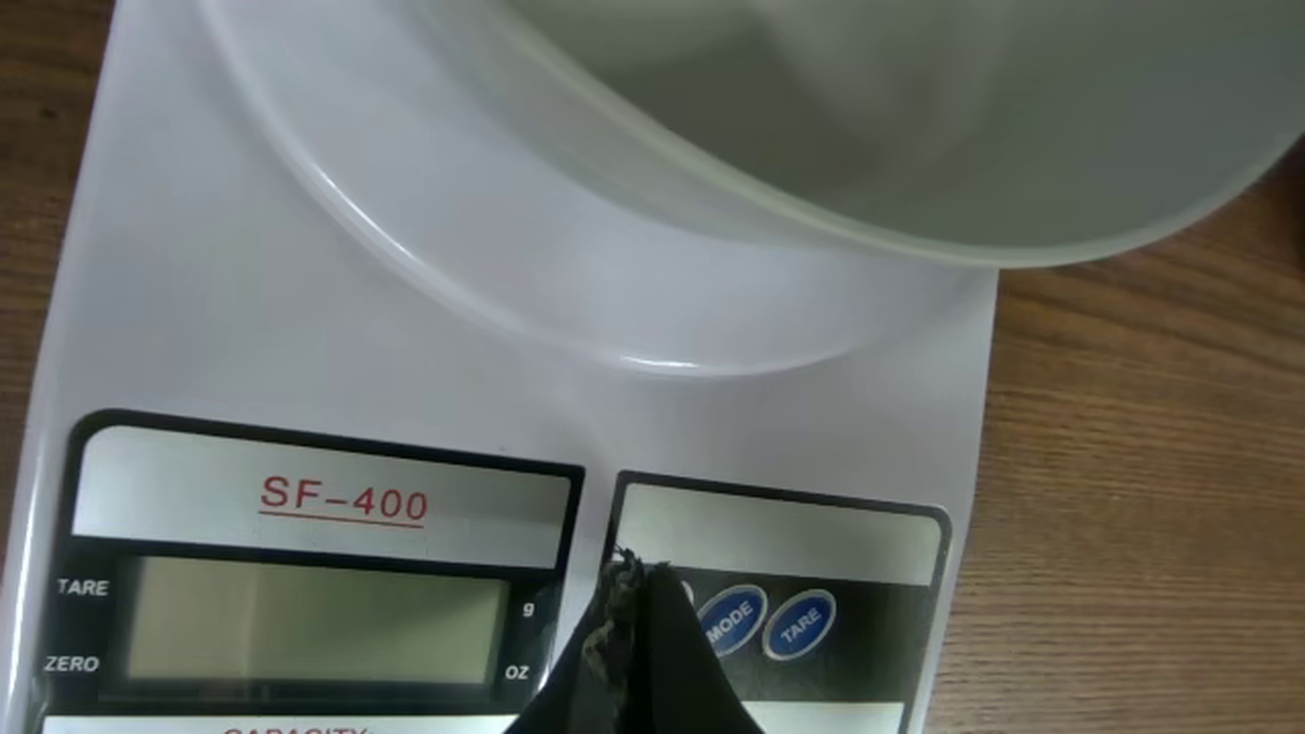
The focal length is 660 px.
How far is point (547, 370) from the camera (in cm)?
10.3
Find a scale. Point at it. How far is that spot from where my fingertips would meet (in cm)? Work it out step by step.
Where the fingertips would meet: pixel (647, 602), depth ≈ 9.5 cm
Scale: pixel (419, 380), depth ≈ 9.8 cm
Forward = object depth - fingertip depth = 9.8 - 9.5 = 0.3 cm
Right of the fingertips ≈ -3.4 cm
Down from the fingertips ≈ -3.2 cm
Distance = √(forward² + right² + down²) = √(0.3² + (-3.4)² + (-3.2)²) = 4.7 cm
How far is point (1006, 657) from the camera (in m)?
0.16
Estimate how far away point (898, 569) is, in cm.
12.6
